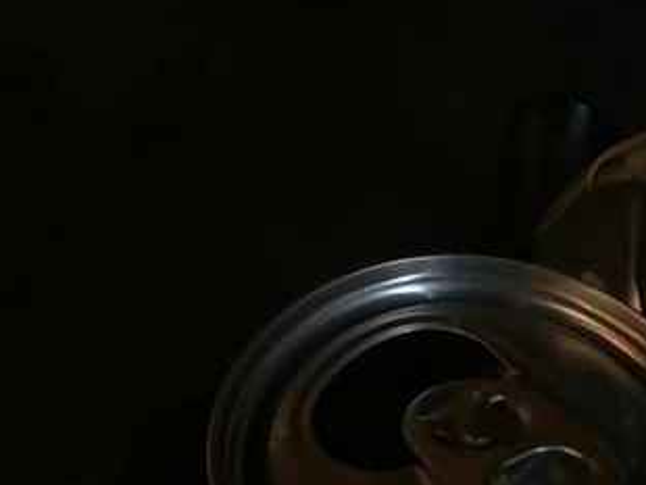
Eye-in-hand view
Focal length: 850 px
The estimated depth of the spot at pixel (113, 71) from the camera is 55.1 cm.
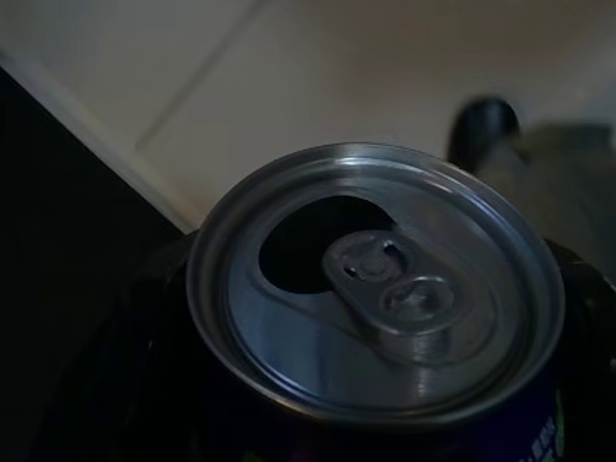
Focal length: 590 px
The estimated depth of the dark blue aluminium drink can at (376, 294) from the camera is 7.7 cm.
